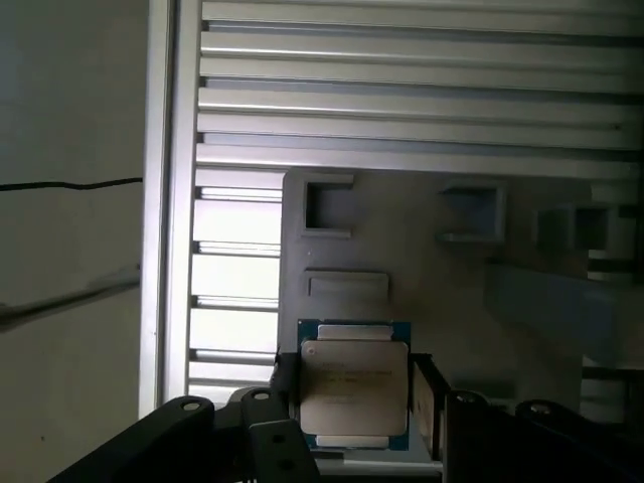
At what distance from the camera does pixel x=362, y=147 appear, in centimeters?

28.4 centimeters

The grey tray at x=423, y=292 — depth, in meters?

0.280 meters

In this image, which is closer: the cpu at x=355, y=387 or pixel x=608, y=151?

The cpu at x=355, y=387

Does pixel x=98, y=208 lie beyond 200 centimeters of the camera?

Nope

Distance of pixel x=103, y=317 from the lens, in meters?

1.152 meters

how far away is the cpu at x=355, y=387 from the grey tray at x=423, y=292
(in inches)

5.5 inches

